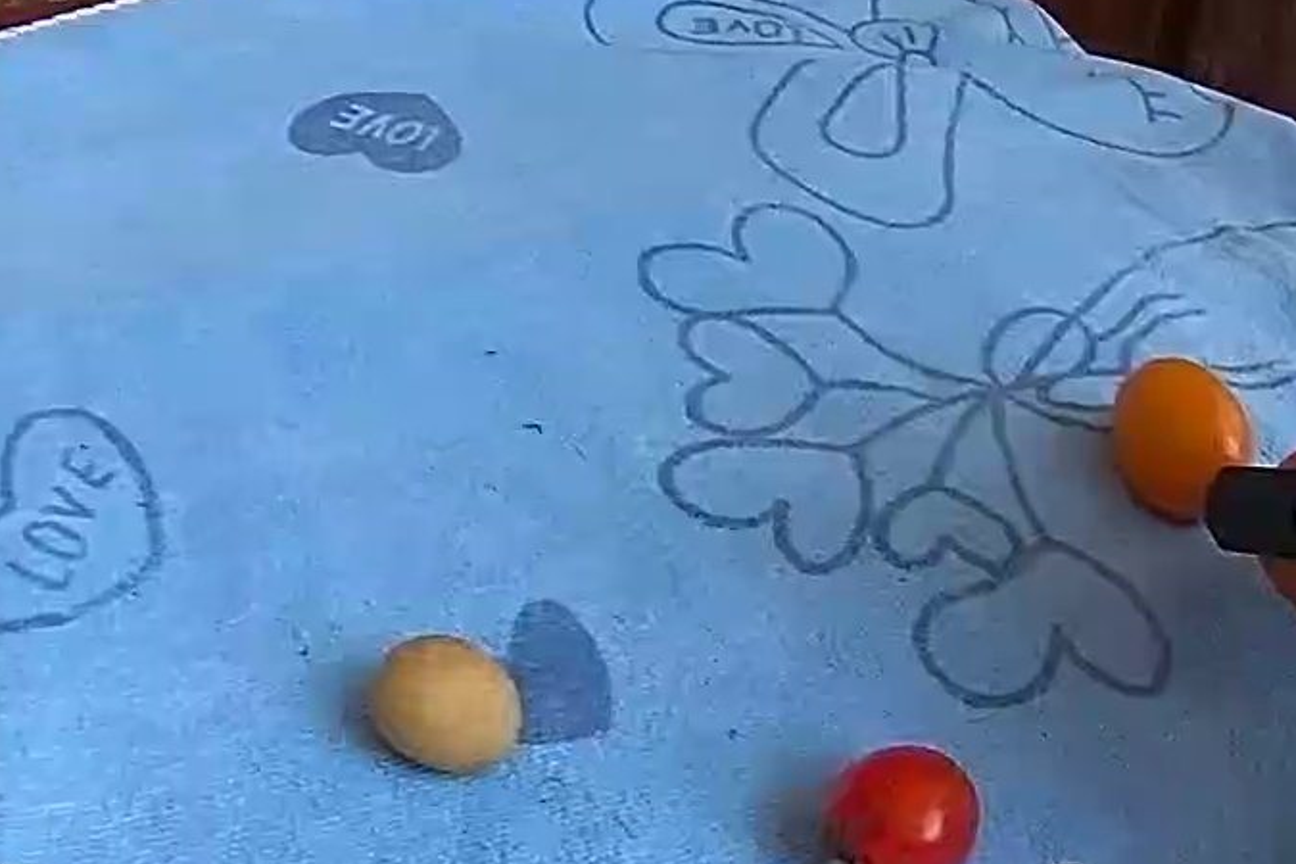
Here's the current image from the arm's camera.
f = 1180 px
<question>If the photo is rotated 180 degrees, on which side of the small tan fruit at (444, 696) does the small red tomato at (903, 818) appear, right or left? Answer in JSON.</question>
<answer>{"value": "left"}</answer>
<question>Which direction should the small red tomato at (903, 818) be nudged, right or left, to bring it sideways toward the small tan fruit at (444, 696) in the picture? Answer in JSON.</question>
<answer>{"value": "left"}</answer>
